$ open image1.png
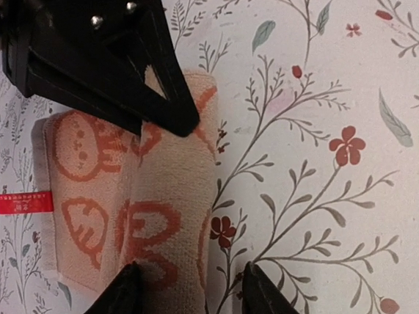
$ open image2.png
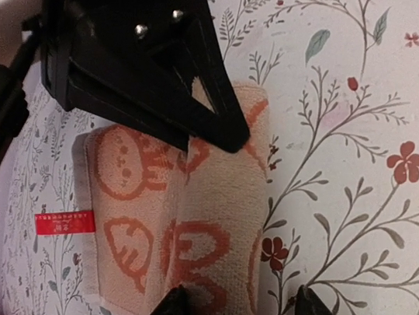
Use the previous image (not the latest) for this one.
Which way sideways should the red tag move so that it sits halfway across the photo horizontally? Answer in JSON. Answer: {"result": "right"}
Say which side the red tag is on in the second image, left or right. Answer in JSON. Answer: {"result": "left"}
